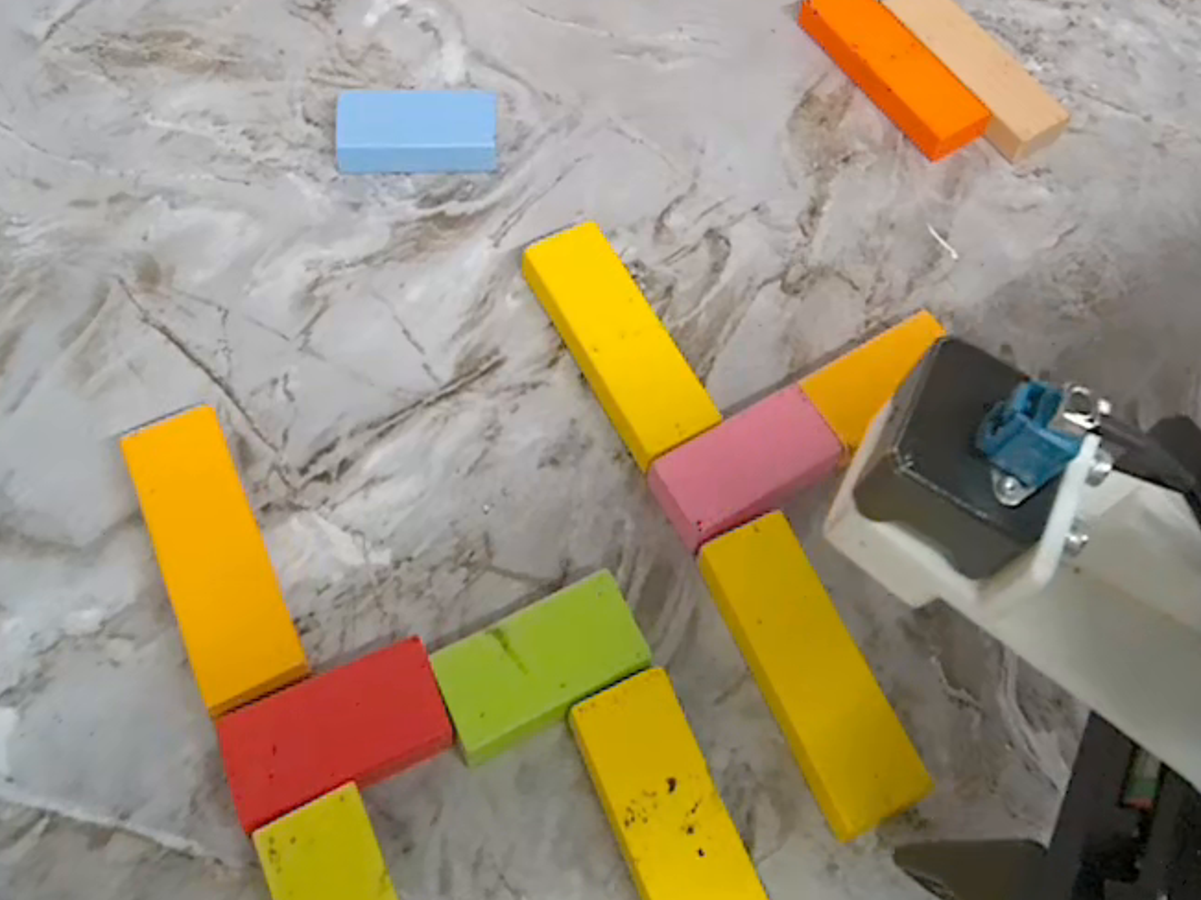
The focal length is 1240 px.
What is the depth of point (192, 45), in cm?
49.7
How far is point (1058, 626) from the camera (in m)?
0.231
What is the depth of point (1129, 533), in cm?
22.1
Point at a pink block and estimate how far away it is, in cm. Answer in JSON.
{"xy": [731, 476], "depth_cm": 40.1}
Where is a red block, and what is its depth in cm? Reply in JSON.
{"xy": [362, 722], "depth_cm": 34.7}
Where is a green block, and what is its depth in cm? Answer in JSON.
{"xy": [559, 653], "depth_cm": 36.5}
